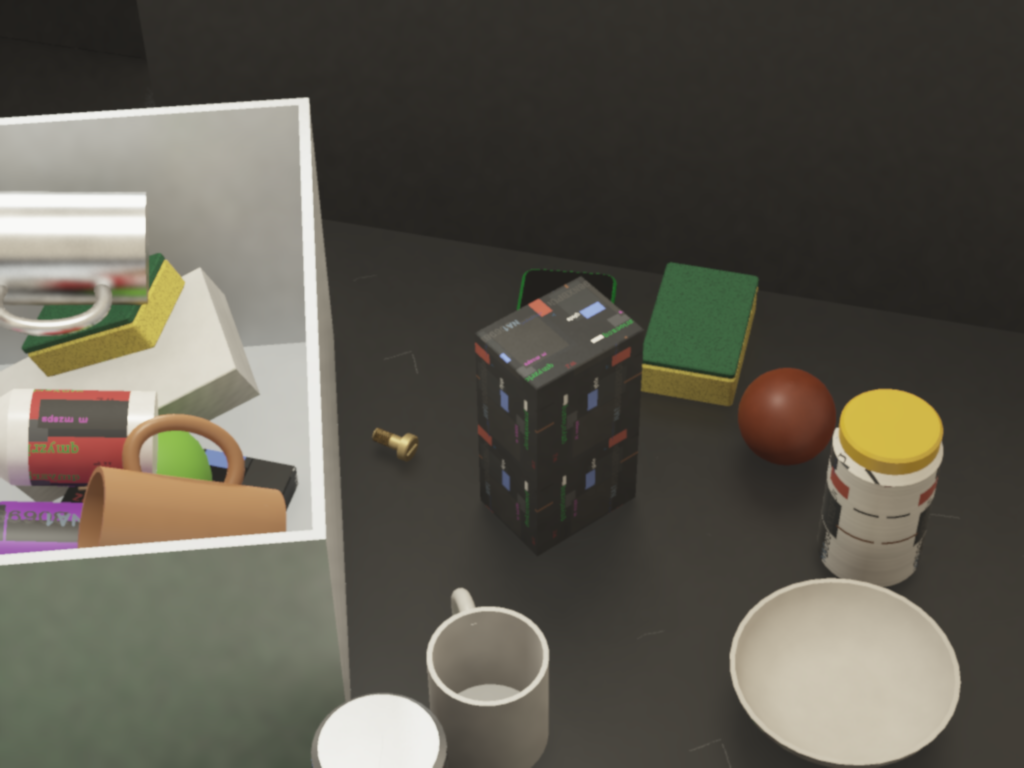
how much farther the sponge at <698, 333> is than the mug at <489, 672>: 0.18 metres
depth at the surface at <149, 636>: 1.07 metres
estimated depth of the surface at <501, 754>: 1.16 metres
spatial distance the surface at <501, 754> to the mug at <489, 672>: 0.07 metres
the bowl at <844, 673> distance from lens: 1.23 metres
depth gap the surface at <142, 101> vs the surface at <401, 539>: 1.47 metres
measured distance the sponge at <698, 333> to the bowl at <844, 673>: 0.29 metres
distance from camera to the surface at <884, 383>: 1.41 metres
